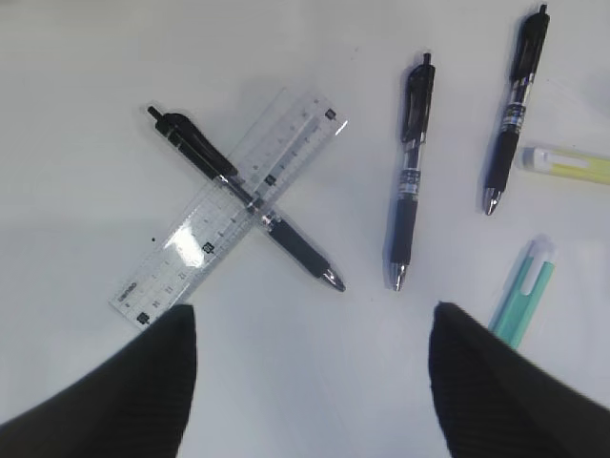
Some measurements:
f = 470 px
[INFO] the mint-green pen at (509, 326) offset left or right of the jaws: right: 12 cm
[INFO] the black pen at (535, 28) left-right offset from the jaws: right: 15 cm
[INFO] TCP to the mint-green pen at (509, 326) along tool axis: 14 cm
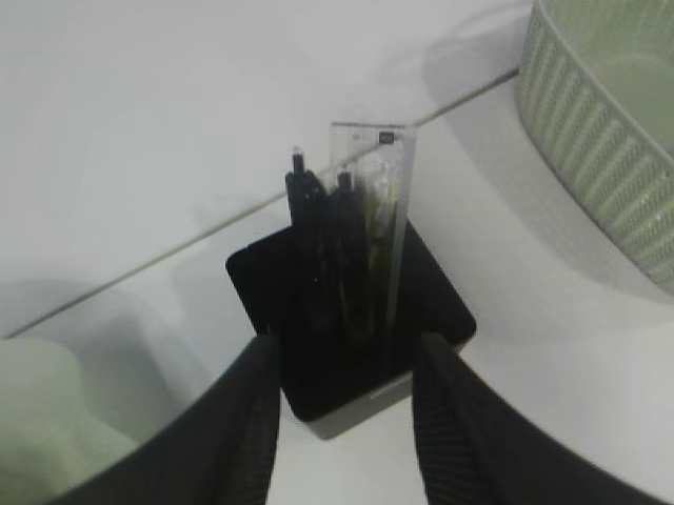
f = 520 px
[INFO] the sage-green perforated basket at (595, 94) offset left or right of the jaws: right: 12 cm
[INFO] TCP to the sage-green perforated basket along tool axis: 16 cm
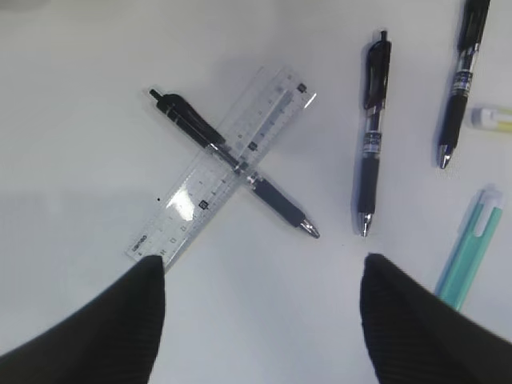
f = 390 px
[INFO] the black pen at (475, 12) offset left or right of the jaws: right: 16 cm
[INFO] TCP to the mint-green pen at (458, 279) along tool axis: 13 cm
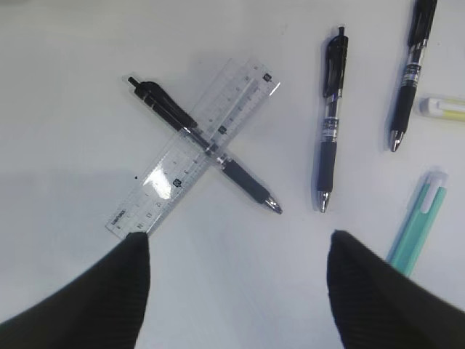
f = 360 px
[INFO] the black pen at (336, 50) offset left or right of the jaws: right: 8 cm
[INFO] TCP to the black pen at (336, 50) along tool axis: 19 cm
